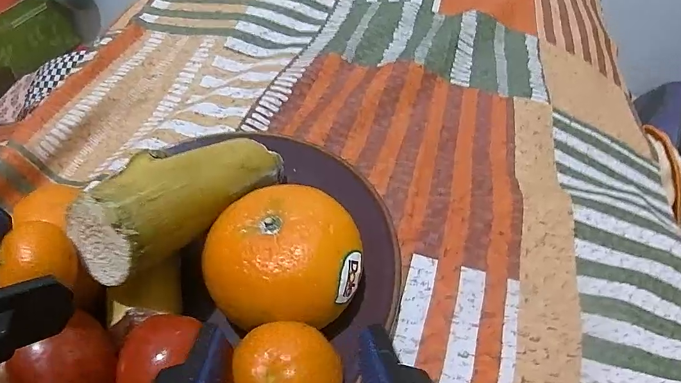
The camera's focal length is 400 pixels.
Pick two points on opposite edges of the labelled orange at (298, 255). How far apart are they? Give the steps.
True span ~ 6.1 cm
Opposite edges: (202, 257), (361, 255)
Apparent span = sqrt((361 - 202)**2 + (257 - 255)**2) = 159 px
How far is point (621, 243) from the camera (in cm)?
17.0
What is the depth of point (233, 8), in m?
0.35
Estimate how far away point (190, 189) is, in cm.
15.2
